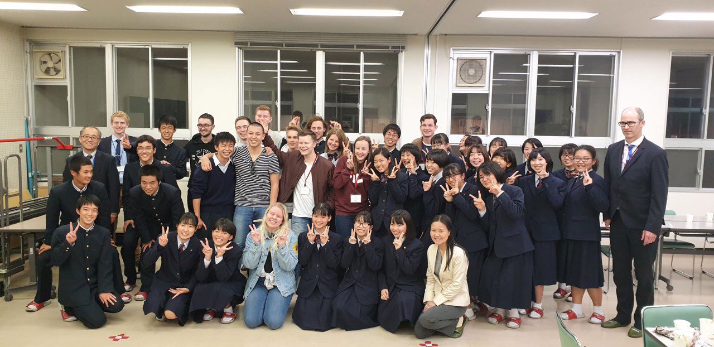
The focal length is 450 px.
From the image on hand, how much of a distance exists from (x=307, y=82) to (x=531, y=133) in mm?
3807

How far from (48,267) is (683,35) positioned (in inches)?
351

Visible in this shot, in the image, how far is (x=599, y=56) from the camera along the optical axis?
731 cm

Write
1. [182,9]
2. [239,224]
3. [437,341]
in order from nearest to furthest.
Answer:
[437,341], [239,224], [182,9]

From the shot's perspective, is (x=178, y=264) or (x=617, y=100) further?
(x=617, y=100)

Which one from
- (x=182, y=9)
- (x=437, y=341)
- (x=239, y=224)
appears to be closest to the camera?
(x=437, y=341)

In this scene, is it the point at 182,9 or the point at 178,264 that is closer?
the point at 178,264

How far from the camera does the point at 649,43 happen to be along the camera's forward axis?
7.16 m

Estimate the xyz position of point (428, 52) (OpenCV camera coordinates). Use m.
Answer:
(1.16, -1.96, 7.22)

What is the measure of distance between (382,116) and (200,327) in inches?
187

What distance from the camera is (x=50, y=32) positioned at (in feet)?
23.5

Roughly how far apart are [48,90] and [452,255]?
7.36m

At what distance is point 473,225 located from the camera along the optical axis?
12.6ft

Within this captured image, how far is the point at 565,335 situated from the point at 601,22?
5.57m

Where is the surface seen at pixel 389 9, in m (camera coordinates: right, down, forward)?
(0.42, -2.10, 5.70)

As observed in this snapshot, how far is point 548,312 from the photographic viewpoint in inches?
168

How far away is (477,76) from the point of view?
7.29 metres

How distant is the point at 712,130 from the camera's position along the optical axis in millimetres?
7340

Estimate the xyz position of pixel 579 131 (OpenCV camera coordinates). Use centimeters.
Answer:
(372, -70, 744)

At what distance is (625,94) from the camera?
727 centimetres

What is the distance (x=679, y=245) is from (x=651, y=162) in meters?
2.65

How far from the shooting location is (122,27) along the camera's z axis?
7004 millimetres

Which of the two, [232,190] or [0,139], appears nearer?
[232,190]
